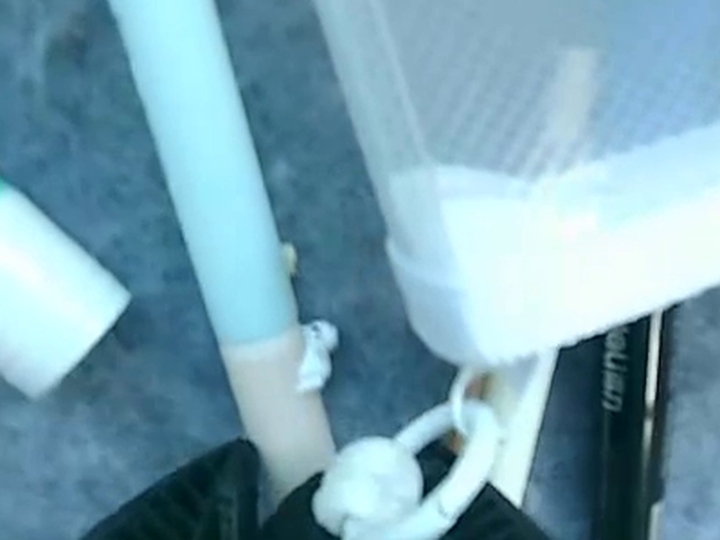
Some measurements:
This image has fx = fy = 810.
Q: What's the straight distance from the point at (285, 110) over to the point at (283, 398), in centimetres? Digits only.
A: 4
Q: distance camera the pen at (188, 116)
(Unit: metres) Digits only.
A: 0.10
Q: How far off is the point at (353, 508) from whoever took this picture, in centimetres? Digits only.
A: 10
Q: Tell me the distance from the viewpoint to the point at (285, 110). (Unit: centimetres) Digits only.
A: 11
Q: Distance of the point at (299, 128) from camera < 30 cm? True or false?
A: true
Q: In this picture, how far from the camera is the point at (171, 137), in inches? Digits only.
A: 4
